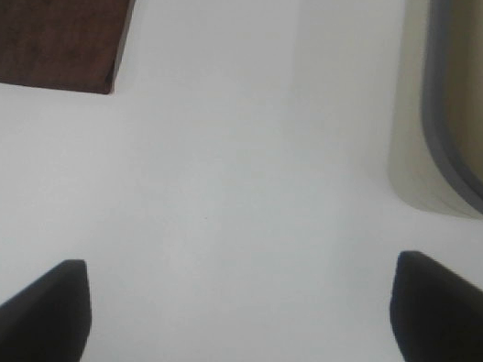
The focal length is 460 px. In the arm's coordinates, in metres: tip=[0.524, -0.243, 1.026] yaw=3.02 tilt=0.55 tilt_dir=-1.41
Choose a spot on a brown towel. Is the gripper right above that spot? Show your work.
Brown towel: at (41, 26)
Where the gripper would land: (282, 260)
Error right in the picture ≈ -0.234 m
Error up in the picture ≈ 0.224 m
Picture right, in the arm's axes = (cos(yaw), sin(yaw)) = (cos(3.02), sin(3.02)) = (-0.993, 0.121)
Picture up, in the arm's axes = (-sin(yaw), cos(yaw)) = (-0.121, -0.993)
Move = error right × picture right + error up × picture up = -0.234 × (-0.993, 0.121) + 0.224 × (-0.121, -0.993) = (0.205, -0.251) m
Target = tip + move = (0.524, -0.243) + (0.205, -0.251) = (0.729, -0.494) m
Length of the move = √(0.205² + (-0.251)²) = 0.324 m
Lined up (within 0.02 m)? 0.324 ≥ 0.02, so no
